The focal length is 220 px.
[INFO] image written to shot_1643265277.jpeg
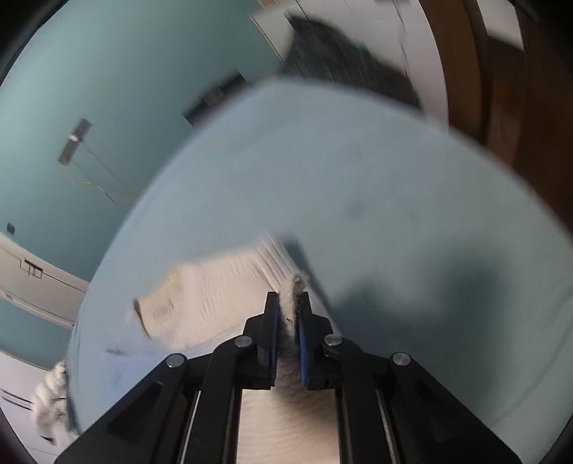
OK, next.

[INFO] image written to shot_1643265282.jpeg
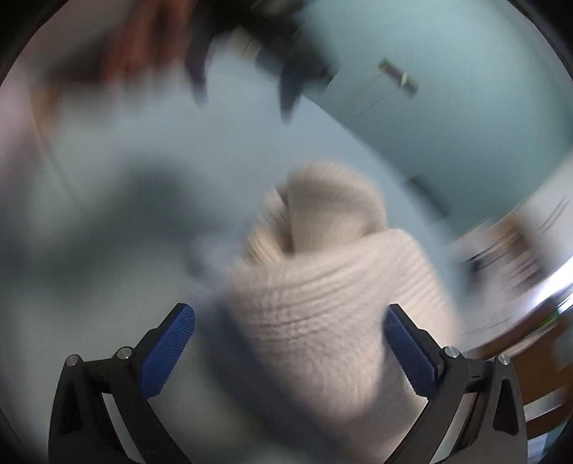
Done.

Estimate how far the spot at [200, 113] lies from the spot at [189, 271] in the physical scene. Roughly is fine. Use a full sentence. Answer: The straight-line distance between the spot at [189, 271] and the spot at [200, 113] is 21 cm.
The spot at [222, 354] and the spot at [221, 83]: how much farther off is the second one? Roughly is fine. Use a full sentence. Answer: From the camera, the spot at [221, 83] is more distant than the spot at [222, 354] by 16 cm.
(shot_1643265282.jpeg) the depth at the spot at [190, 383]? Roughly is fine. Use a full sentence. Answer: Relative to the camera, the spot at [190, 383] sits at a depth of 11 cm.
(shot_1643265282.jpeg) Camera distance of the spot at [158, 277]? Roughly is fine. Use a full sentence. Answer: The distance between the lens and the spot at [158, 277] is 13 cm.
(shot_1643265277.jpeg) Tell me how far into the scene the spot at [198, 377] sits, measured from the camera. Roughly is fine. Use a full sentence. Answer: From the lens, the spot at [198, 377] is about 6 cm away.
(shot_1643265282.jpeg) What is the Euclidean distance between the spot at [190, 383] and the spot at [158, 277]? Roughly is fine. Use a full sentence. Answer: The vector from the spot at [190, 383] to the spot at [158, 277] has a length of 7 cm.
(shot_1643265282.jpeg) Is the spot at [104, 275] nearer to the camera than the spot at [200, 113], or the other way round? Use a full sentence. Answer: Comparing the spot at [200, 113] with the spot at [104, 275], the nearer to the camera is the spot at [104, 275].
